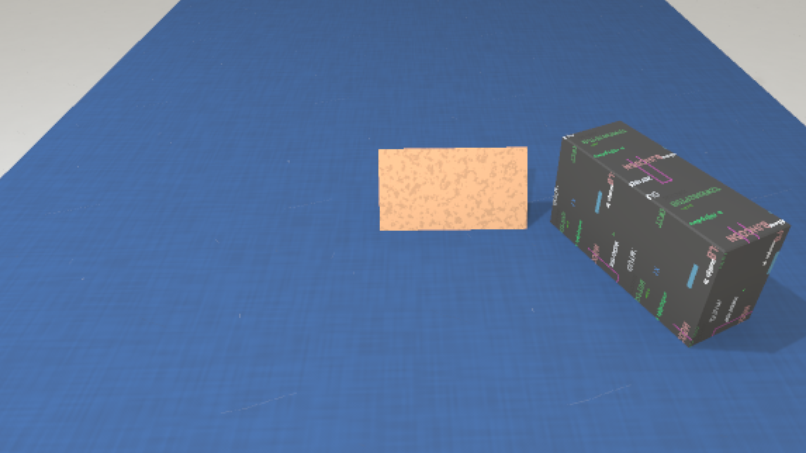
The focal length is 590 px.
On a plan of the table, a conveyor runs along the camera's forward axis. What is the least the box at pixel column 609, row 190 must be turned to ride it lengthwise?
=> 23 degrees.
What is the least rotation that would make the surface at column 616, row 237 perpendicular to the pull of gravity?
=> 90 degrees.
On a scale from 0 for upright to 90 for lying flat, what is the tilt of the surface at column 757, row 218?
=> 90 degrees.
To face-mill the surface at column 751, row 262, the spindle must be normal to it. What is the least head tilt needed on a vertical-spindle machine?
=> 90 degrees.
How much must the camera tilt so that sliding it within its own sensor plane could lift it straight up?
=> 38 degrees.
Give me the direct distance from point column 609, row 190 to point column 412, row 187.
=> 11.7cm.
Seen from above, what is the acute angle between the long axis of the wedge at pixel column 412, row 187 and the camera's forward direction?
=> 87 degrees.
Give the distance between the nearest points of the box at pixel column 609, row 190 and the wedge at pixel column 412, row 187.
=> 1.5cm.
